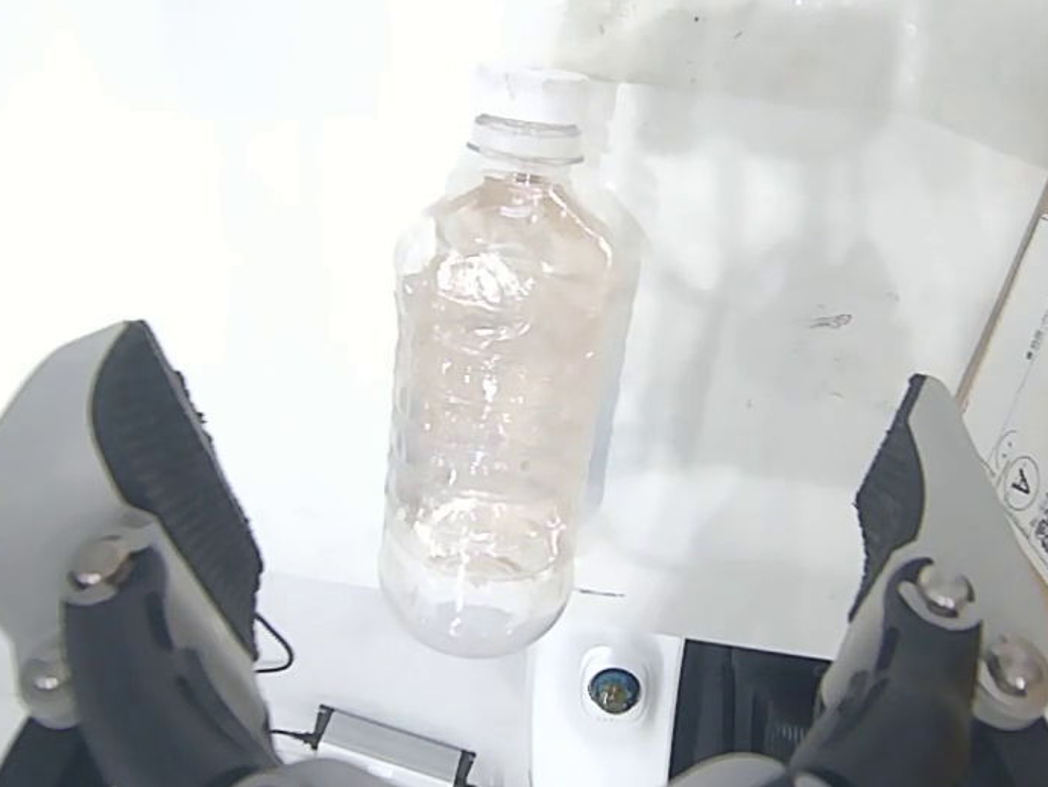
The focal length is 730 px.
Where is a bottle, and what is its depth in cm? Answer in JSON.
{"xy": [509, 269], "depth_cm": 18.7}
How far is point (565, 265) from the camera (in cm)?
18.9
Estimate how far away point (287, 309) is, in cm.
26.0
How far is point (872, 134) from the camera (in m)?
0.211
